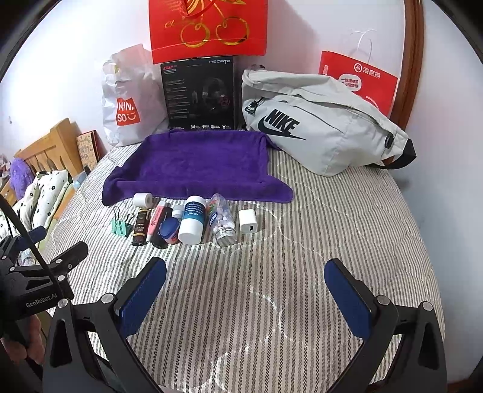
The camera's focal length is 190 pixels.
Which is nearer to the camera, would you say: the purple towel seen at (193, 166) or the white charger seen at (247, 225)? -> The white charger
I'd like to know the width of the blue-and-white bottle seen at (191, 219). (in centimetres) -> 3.6 cm
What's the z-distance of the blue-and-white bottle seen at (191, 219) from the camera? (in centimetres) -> 27.0 cm
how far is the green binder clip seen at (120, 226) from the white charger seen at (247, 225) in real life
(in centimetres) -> 23.0 cm
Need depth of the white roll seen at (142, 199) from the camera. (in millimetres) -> 309 mm
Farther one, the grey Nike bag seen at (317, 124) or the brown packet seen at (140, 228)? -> The grey Nike bag
